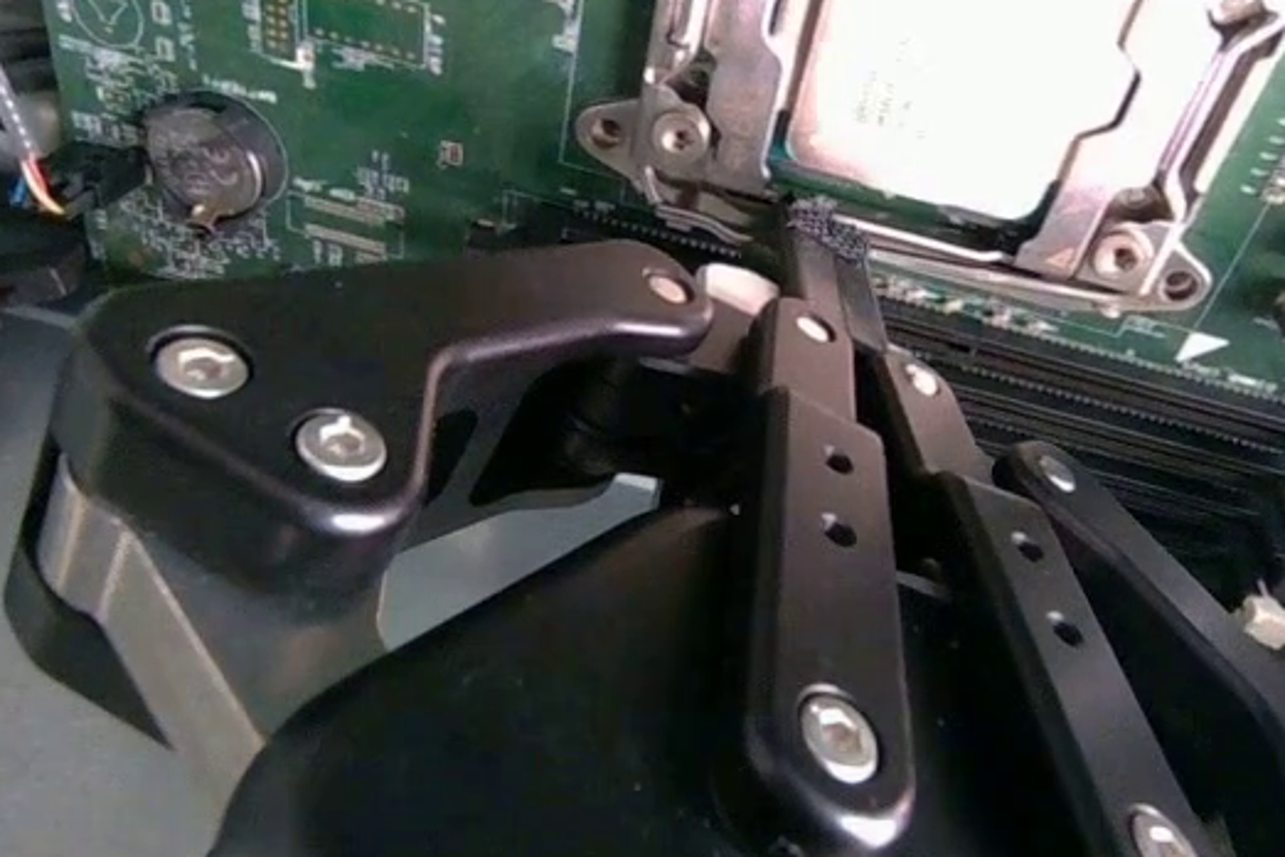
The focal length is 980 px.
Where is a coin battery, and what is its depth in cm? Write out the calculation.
Pixel: (210, 161)
Edges: (181, 96), (245, 216)
Apparent size = √((245 - 181)² + (216 - 96)²) = 136 px
Actual size ≈ 2.2 cm
Depth = focal length · actual size / apparent size = 980 · 2.2 / 136 = 15.9 cm
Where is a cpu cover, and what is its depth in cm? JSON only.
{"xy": [1153, 57], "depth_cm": 13.0}
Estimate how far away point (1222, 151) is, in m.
0.138
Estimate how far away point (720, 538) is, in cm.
8.8
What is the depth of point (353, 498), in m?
0.068
